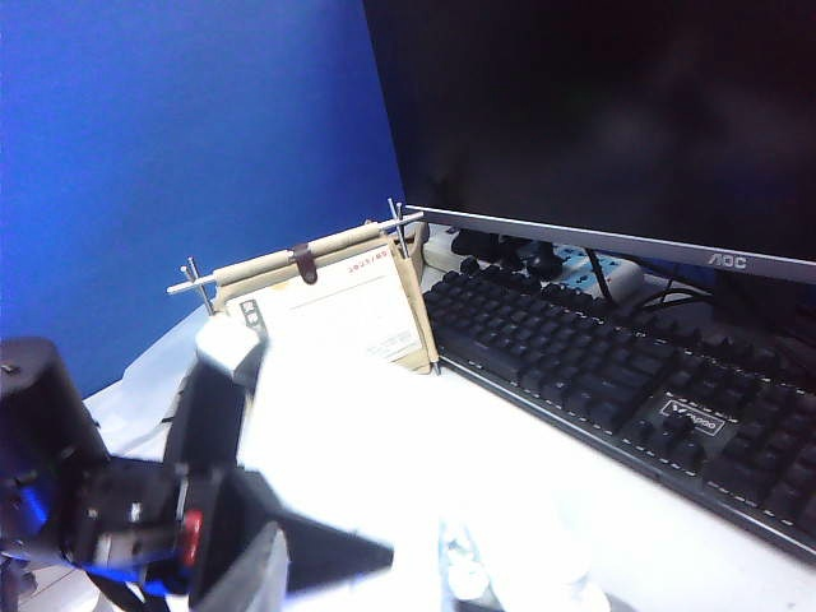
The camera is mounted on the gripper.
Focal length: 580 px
What side-to-side motion aligns the claw with the black keyboard near (599, 370)?
Options: left by 6.1 in | right by 6.1 in
right by 6.1 in
how far do I still have to push forward to be even with the monitor near (612, 142)
Options: 112.4 in | 28.0 in | 56.1 in | 14.0 in
14.0 in
Does aligning the hand with the tissue near (358, 435) involve moving right?
Options: No | Yes
No
How much reach is still needed along the approach axis to get level with the tissue near (358, 435)?
Options: 10.8 in | 5.6 in
5.6 in
